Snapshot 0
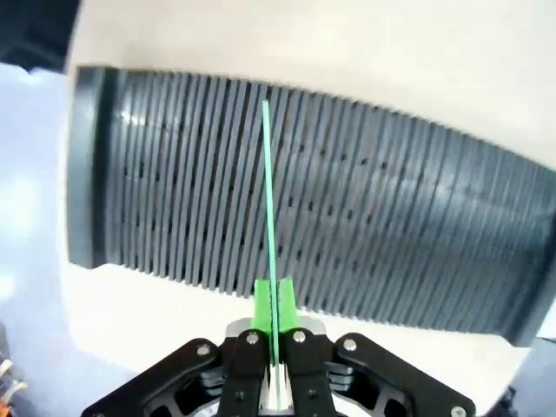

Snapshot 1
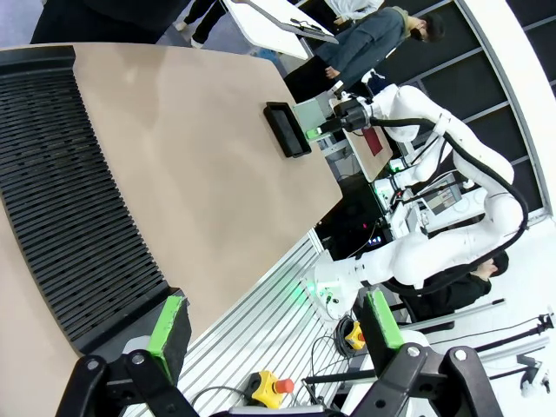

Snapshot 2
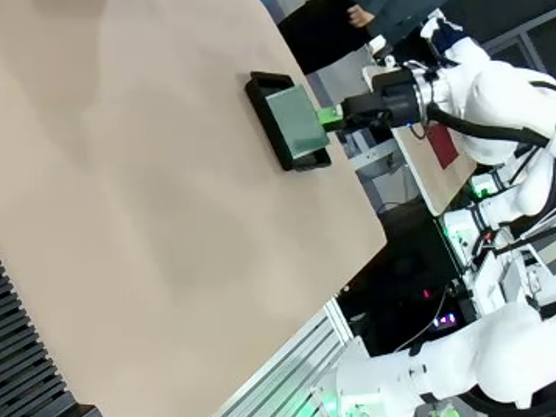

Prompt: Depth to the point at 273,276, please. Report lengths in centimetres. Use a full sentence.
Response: The point at 273,276 sits 79 centimetres from the camera.

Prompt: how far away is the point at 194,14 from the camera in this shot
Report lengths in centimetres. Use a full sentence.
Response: The distance between the lens and the point at 194,14 is 91 centimetres.

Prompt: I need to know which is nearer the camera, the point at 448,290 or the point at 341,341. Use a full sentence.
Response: In this photo, of the point at 448,290 and the point at 341,341, the one closer to the camera is the point at 341,341.

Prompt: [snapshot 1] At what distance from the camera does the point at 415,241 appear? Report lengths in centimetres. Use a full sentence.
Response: Seen from the camera, the point at 415,241 lies at a depth of 88 centimetres.

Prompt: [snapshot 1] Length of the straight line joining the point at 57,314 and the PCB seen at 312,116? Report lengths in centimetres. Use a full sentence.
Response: The distance separating the point at 57,314 and the PCB seen at 312,116 is roughly 99 centimetres.

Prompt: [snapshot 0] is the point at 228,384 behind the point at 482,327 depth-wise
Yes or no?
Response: no

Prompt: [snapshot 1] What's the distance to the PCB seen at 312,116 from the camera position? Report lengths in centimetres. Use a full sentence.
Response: The PCB seen at 312,116 has a depth from the camera of 108 centimetres.

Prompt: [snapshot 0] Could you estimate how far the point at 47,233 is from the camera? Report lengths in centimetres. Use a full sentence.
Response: From where the picture was taken, the point at 47,233 is about 132 centimetres away.

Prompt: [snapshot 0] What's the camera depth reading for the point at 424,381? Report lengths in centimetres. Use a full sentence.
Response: The distance between the lens and the point at 424,381 is 8 centimetres.

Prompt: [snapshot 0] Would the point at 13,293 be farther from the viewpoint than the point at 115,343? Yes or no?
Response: yes

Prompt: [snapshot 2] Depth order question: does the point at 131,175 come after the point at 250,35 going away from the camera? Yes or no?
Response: no

